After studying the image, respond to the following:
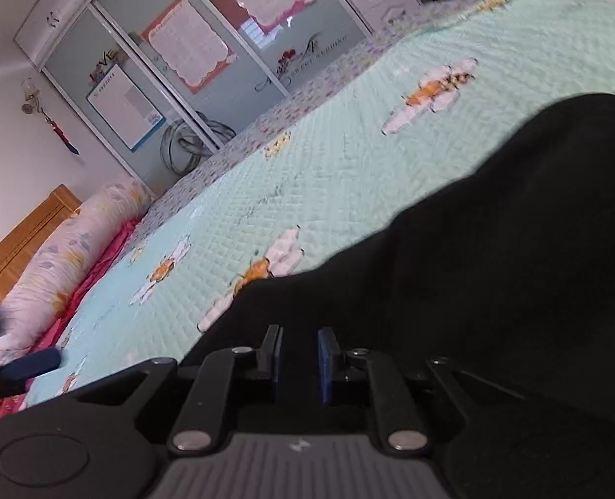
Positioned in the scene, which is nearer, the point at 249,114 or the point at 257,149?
the point at 257,149

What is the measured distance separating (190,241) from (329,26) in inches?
74.65

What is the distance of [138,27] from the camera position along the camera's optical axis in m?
2.004

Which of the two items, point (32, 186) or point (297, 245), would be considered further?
point (32, 186)

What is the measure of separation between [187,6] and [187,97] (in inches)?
25.91

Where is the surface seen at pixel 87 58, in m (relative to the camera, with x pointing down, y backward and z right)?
(-1.420, -2.098, -1.625)

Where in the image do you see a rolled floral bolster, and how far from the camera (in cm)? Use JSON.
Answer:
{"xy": [69, 250], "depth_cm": 130.7}

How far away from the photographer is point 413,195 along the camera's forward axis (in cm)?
30.0

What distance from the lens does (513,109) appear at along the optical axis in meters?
0.282

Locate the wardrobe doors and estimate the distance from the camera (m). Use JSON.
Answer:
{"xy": [203, 89], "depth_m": 2.271}

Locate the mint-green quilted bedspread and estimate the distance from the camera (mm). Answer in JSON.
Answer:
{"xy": [350, 162], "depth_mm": 444}

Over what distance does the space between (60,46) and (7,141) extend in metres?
0.919

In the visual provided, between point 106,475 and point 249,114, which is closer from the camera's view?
point 106,475

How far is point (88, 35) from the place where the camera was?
199.3cm

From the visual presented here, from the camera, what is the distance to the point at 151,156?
255.7 cm

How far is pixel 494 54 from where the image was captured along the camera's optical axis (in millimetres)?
392

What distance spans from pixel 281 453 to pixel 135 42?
9.070 feet

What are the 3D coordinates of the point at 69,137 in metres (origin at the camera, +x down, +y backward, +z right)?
(-0.814, -2.177, -1.725)

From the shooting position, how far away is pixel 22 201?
168.3 cm

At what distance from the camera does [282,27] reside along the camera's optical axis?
1994 millimetres
